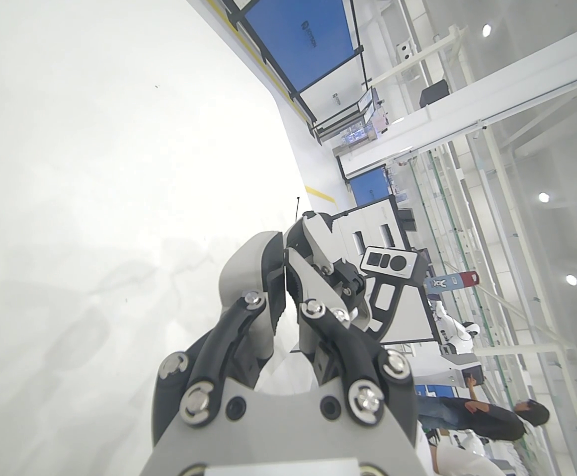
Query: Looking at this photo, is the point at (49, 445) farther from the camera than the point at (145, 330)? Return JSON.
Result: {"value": false}
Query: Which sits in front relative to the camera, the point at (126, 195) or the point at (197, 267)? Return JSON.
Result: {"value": "point at (126, 195)"}
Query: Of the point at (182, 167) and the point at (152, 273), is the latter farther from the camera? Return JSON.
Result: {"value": false}
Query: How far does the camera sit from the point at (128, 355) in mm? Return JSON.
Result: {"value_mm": 151}
